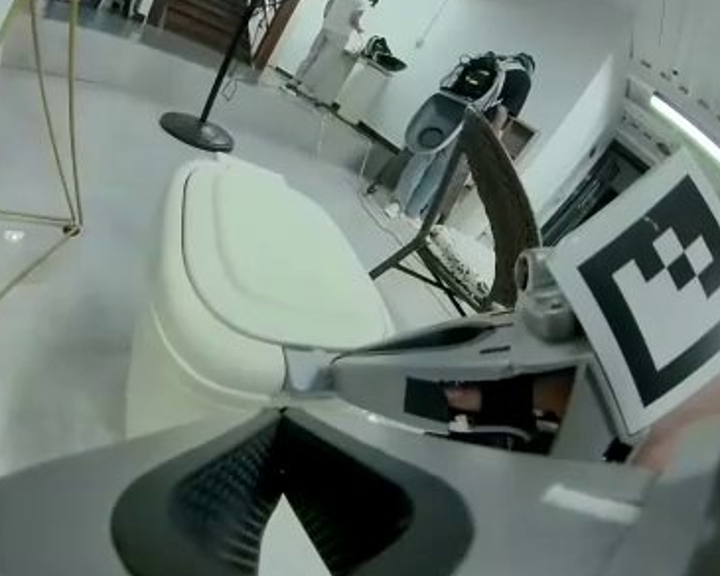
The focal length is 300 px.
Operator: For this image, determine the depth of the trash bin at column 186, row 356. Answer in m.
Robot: 0.144
